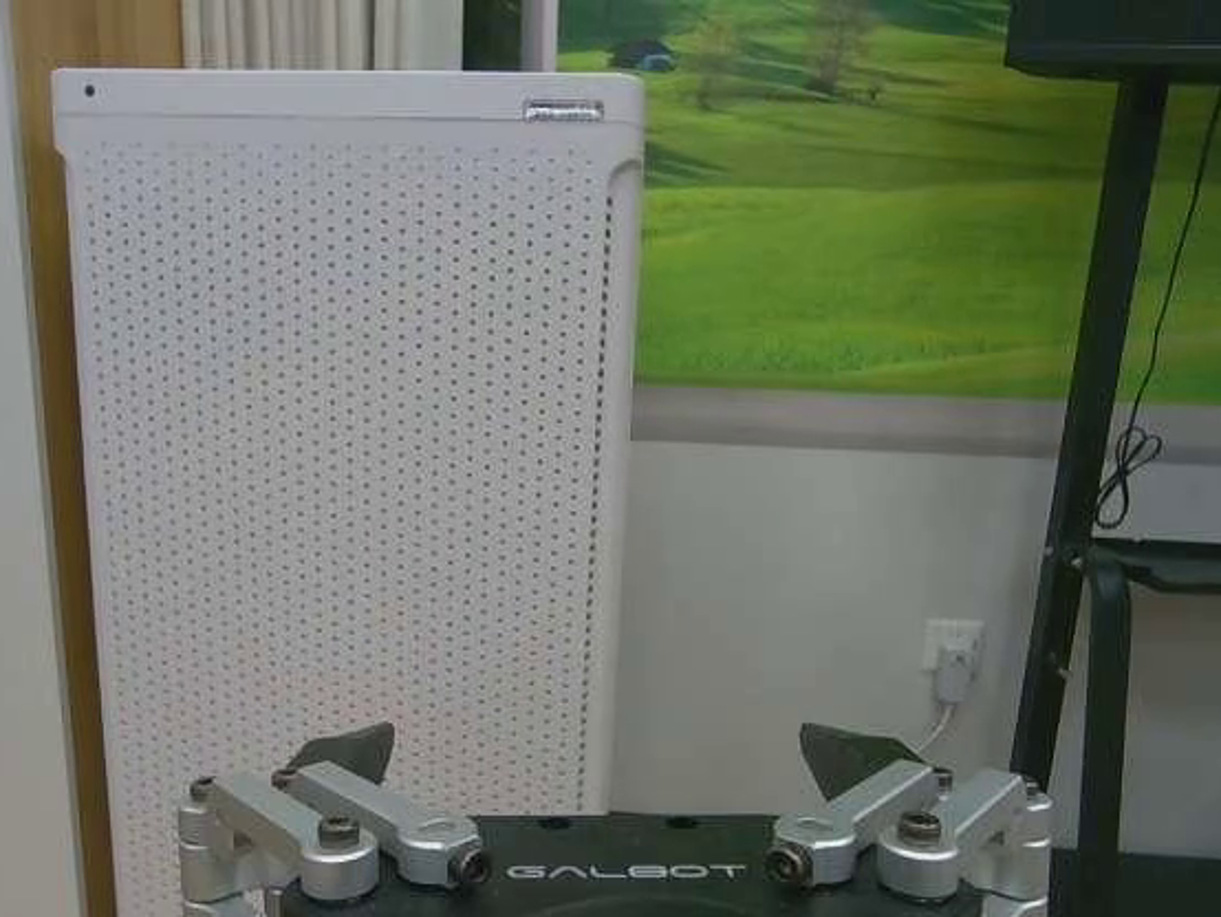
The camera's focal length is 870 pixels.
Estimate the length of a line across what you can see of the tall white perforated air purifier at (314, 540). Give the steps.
Physical size ≈ 54.1 cm
Edges: (91, 540), (618, 540)
Size in pixels = 618 − 91 = 527 px
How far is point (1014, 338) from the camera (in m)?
1.25
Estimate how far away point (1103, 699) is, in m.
1.06
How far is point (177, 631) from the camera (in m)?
0.90
